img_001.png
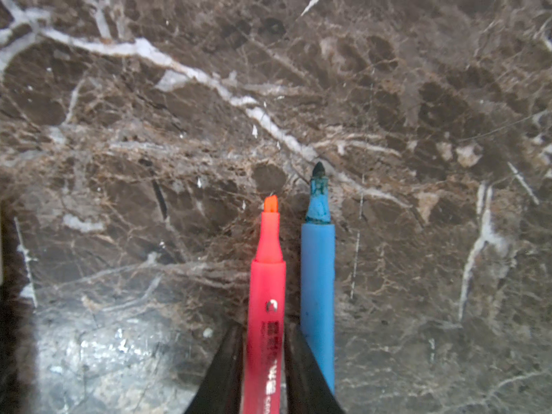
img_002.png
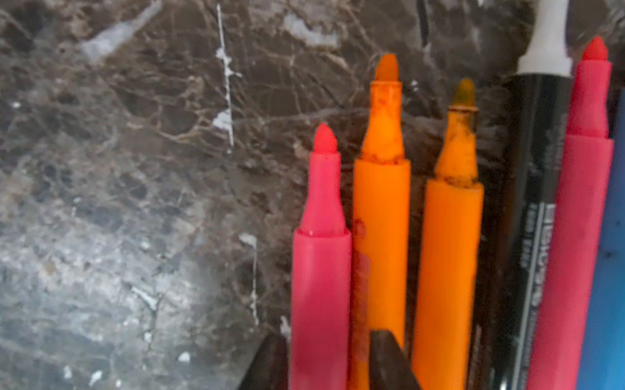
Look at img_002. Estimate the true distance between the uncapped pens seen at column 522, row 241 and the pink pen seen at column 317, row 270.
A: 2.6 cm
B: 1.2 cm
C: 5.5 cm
C
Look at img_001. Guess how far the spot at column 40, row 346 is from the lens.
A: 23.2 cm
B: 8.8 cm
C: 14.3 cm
B
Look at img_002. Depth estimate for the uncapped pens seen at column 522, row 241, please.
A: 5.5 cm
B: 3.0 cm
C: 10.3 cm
C
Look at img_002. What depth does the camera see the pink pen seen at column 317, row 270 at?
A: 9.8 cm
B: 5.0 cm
A
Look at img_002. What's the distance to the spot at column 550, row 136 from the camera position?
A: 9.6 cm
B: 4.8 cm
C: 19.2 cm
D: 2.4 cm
A
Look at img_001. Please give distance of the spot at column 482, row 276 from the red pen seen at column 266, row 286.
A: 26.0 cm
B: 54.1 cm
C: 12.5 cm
C
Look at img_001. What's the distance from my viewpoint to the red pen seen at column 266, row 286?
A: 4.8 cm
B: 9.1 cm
B
